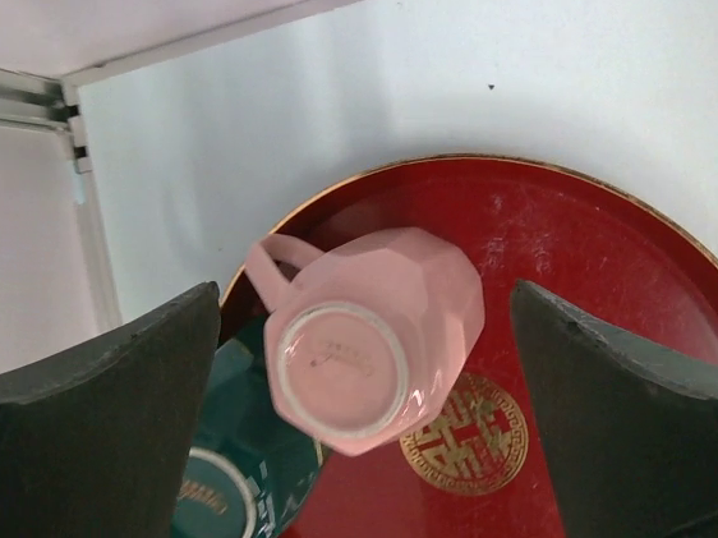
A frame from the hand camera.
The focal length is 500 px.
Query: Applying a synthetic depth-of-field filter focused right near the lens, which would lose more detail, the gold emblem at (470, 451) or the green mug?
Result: the gold emblem
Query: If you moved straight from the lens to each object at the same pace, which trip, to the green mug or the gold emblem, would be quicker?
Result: the green mug
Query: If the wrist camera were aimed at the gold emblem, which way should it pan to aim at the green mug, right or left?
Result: left
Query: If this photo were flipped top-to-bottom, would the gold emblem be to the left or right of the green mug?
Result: right
